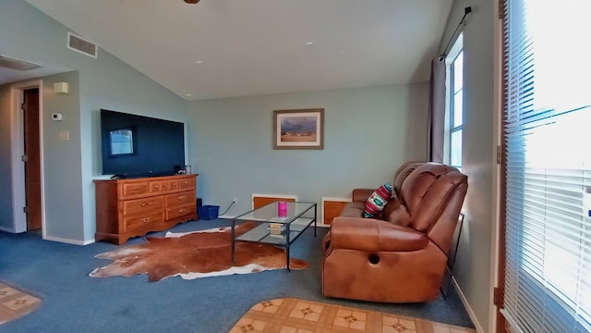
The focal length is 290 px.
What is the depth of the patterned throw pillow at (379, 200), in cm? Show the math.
Edge pixels: (389, 183), (366, 218)
Physical span ≈ 42.0 cm
Apparent span = sqrt((389 - 366)^2 + (218 - 183)^2) = 42 px
Distance = focal length * physical span / apparent span = 290 * 42.0 / 42 = 290.0 cm
